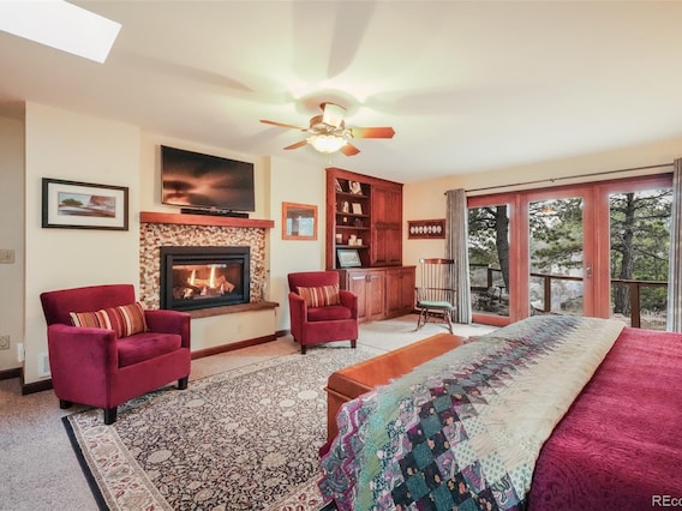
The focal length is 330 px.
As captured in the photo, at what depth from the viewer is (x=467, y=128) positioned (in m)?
3.42

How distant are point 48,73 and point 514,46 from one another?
322 centimetres

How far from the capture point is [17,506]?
156cm

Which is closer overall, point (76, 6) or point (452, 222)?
point (76, 6)

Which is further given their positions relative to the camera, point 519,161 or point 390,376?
point 519,161

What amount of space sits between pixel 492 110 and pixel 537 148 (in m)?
1.49

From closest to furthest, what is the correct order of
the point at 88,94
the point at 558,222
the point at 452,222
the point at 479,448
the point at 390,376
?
the point at 479,448 < the point at 390,376 < the point at 88,94 < the point at 558,222 < the point at 452,222

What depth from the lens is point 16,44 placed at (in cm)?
208

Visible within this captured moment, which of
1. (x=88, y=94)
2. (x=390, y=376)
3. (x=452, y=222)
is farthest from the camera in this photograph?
(x=452, y=222)

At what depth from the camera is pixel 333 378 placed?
1.55 meters

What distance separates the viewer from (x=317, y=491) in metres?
1.65

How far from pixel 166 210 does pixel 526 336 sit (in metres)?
3.81

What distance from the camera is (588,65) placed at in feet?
7.29

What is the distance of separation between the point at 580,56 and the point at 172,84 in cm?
290

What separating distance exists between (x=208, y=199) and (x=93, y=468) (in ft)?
9.53

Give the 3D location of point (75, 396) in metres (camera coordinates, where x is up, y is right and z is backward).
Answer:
(-1.03, -1.94, -2.43)

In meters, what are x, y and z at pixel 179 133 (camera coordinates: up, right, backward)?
(1.35, -1.79, -3.68)

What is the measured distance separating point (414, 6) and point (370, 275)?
158 inches

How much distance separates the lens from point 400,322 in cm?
552

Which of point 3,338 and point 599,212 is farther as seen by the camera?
point 599,212

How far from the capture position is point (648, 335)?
201 cm

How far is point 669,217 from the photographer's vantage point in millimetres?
3753

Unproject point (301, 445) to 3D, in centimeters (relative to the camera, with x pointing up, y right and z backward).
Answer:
(-117, -24, -203)
